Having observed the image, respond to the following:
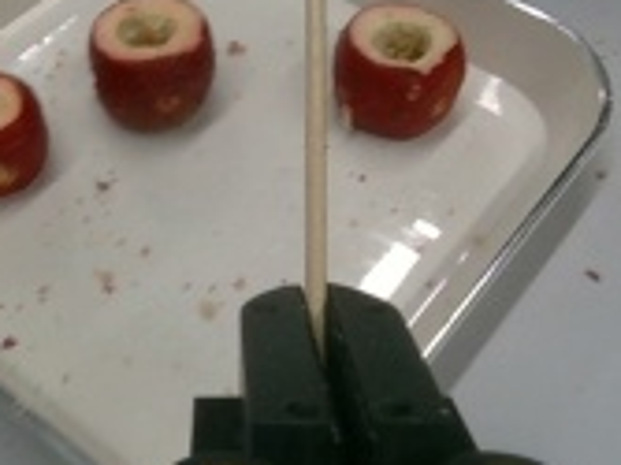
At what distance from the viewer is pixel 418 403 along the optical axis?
0.077 meters

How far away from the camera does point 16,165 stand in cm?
17.2

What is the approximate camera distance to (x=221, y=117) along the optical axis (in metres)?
0.197

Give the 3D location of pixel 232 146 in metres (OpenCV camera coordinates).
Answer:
(-0.019, -0.020, 0.192)

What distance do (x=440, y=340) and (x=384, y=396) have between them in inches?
3.03

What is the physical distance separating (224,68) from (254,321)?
0.412ft

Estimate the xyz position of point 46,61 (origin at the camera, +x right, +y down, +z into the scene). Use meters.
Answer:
(-0.068, -0.044, 0.205)

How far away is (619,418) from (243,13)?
5.39 inches

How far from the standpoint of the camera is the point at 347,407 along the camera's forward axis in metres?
0.082

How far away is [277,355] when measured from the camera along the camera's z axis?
0.285ft

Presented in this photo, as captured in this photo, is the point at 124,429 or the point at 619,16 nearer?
the point at 124,429

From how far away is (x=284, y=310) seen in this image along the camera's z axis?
0.098 meters

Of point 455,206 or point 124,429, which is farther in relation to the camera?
point 455,206

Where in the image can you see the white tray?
(537, 180)

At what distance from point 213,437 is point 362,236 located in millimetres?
103

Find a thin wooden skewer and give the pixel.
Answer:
(314, 83)

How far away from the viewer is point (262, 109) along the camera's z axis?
7.89 inches

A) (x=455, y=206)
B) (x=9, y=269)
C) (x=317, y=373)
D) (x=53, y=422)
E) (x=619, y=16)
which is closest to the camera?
(x=317, y=373)

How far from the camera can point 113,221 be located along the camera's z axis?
6.95 inches
